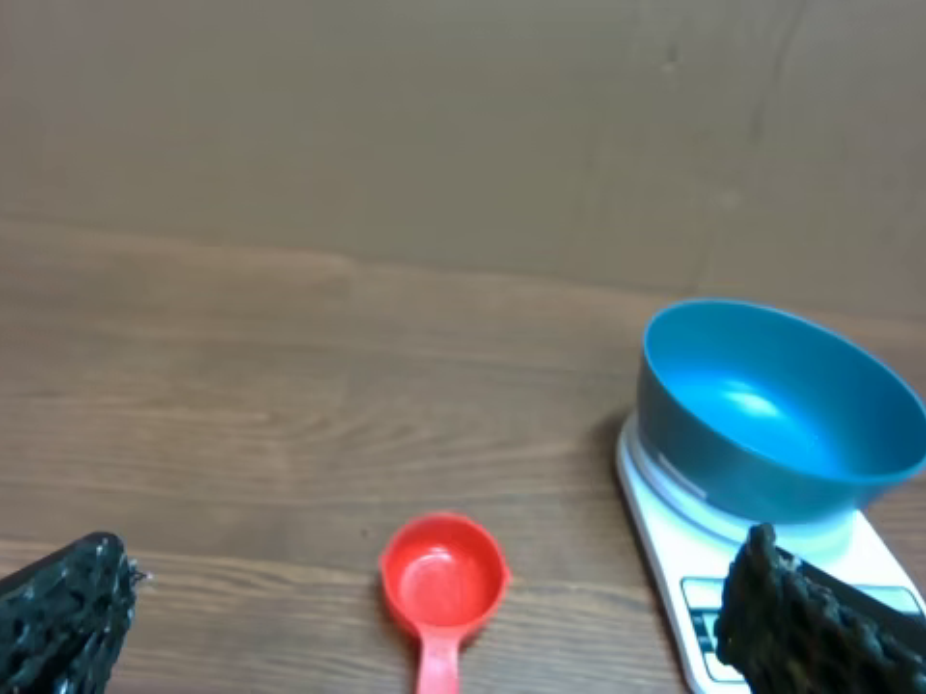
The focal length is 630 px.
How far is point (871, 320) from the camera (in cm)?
68.1
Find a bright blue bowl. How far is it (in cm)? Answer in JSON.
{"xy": [789, 427], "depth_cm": 43.9}
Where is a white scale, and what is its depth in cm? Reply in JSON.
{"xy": [691, 533], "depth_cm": 37.4}
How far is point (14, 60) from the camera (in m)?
0.547
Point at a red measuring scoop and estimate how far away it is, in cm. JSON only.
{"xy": [442, 560], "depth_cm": 34.1}
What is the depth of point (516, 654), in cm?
32.4
